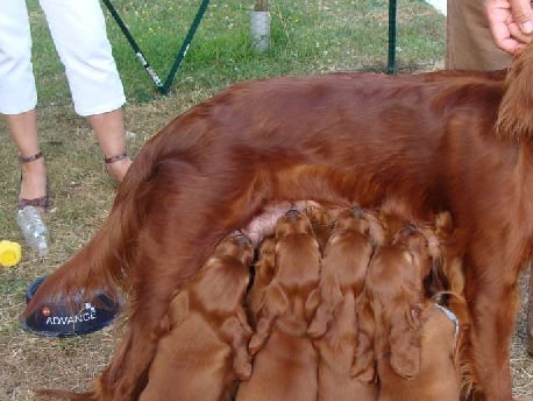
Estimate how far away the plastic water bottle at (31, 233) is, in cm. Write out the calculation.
Edge pixels: (27, 205), (39, 255)
Physical size ≈ 24.1 cm
Size in the image = sqrt((39 - 27)^2 + (255 - 205)^2) = 51 px
Focal length ≈ 920 px
Distance = focal length * physical size / size in the image = 920 * 24.1 / 51 = 434.7 cm
